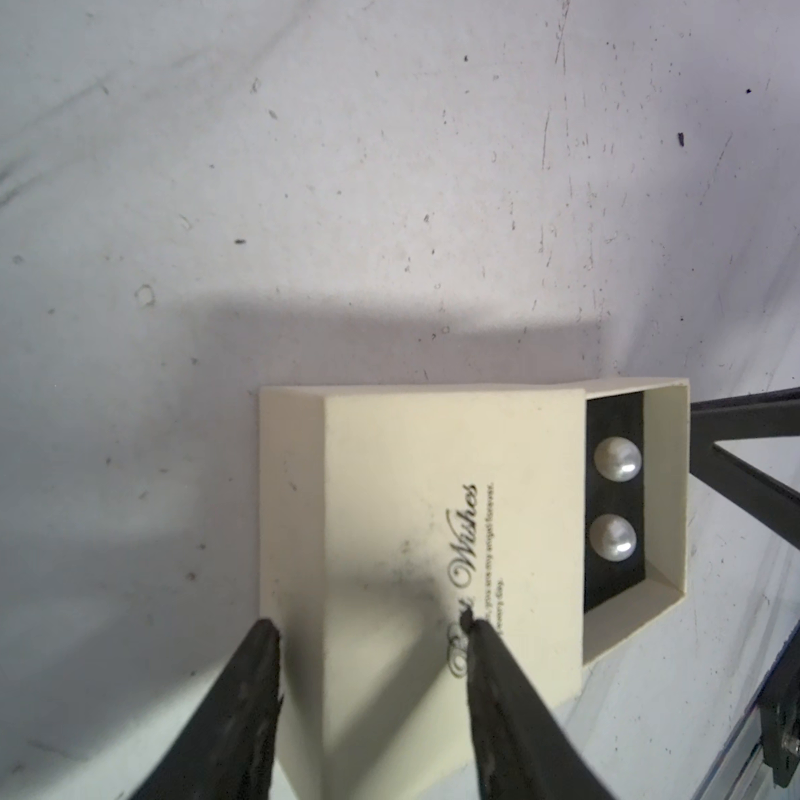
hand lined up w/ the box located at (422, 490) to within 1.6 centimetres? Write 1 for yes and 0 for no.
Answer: 0
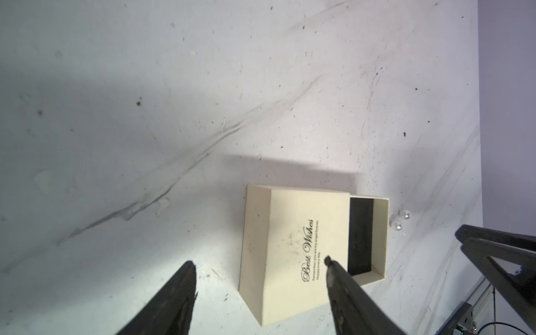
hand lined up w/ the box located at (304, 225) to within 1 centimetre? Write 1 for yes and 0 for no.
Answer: 0
